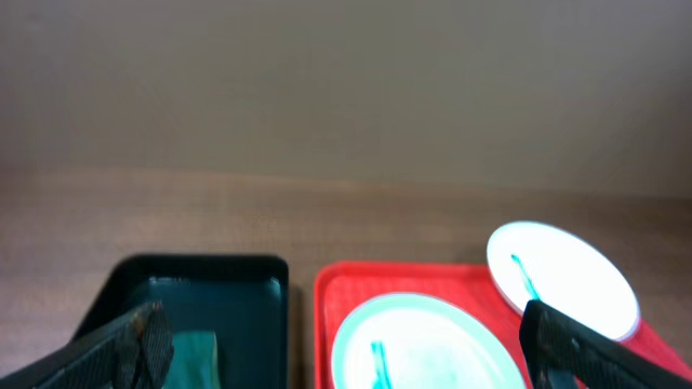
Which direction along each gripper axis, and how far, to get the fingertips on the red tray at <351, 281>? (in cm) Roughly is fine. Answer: right: 1, then down: 23, then forward: 29
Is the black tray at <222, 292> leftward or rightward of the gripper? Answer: left
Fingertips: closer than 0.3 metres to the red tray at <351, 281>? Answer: no
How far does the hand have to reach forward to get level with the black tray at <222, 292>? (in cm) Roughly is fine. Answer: 25
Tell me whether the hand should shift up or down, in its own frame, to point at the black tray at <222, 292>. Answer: down
